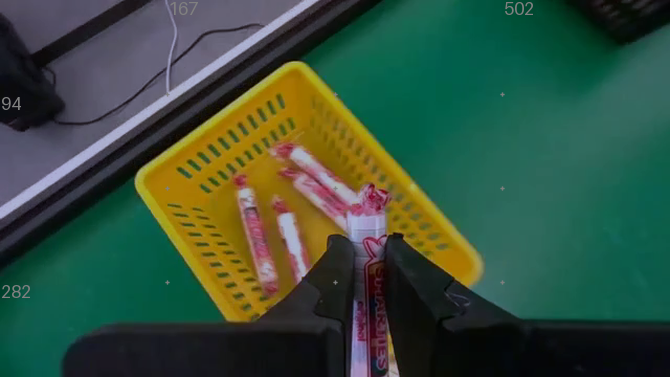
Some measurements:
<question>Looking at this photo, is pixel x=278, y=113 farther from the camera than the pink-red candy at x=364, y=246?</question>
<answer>Yep</answer>
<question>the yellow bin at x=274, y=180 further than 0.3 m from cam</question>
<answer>Nope</answer>
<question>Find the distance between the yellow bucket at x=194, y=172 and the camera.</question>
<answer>0.198 m</answer>
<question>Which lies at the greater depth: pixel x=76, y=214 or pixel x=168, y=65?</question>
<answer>Pixel x=168, y=65</answer>
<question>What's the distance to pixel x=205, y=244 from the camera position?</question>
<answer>0.195 m</answer>
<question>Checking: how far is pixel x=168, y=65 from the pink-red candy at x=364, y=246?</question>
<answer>1.318 m</answer>
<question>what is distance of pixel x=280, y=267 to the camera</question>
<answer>0.219 m</answer>
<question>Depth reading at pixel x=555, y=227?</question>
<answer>0.224 m</answer>
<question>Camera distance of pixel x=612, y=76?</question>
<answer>0.249 m</answer>
